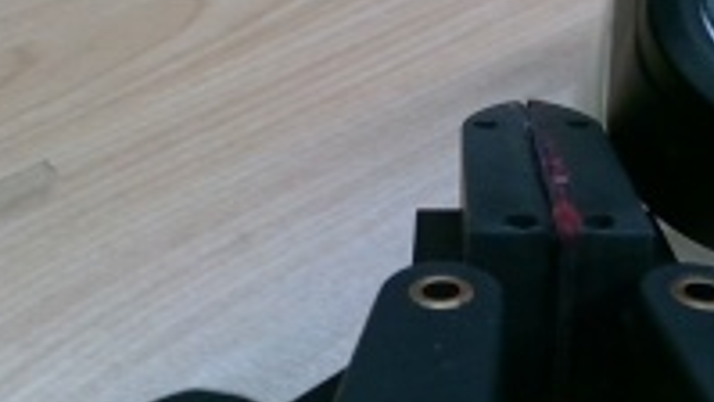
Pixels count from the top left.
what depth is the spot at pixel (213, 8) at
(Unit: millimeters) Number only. 201
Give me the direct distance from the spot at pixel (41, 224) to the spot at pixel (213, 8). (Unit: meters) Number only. 0.070
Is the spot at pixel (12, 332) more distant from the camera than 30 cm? no
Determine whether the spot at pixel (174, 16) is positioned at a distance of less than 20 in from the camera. yes
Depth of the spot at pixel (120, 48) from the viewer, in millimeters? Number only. 192
